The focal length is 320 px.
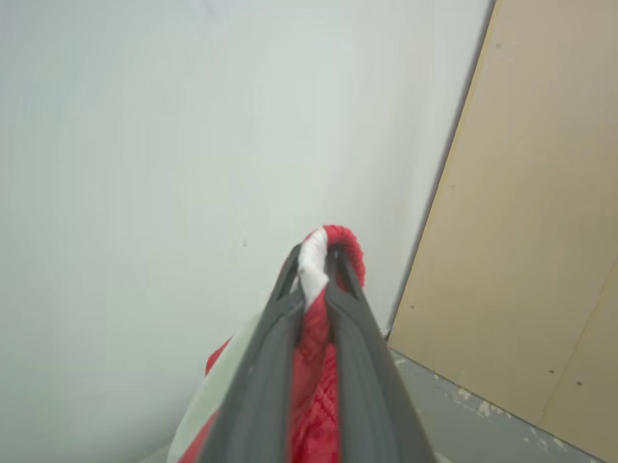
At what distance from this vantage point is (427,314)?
93.9 centimetres

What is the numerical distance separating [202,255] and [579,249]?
84.1cm

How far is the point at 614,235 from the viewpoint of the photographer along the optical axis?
68.0cm

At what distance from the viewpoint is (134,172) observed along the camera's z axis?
0.373m

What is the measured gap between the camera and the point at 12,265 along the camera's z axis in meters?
0.302

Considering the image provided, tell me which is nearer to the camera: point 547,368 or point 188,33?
point 188,33

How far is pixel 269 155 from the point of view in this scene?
530 mm

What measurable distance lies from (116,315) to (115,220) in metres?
0.129

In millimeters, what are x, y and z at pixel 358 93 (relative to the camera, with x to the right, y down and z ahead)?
(104, -289, 664)

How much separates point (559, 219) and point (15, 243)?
1000mm

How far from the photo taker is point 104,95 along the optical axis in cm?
32.9

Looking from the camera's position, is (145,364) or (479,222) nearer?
(145,364)

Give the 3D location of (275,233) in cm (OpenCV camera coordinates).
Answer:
(-6.3, 0.5, 59.7)

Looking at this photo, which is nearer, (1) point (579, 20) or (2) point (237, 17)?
(2) point (237, 17)

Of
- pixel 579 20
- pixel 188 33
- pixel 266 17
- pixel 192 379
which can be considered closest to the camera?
pixel 188 33

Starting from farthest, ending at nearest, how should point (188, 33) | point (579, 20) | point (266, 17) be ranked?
point (579, 20) > point (266, 17) > point (188, 33)

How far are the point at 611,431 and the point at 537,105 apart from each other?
2.662 ft

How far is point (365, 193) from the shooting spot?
2.442 feet

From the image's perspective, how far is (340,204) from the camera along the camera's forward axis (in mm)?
727

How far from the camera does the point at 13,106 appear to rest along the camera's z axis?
10.78 inches

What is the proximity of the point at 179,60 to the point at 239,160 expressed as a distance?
15.3 centimetres

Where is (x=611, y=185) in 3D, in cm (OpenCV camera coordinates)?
(68.4, -10.5, 68.0)

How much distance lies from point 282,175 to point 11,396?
471 millimetres
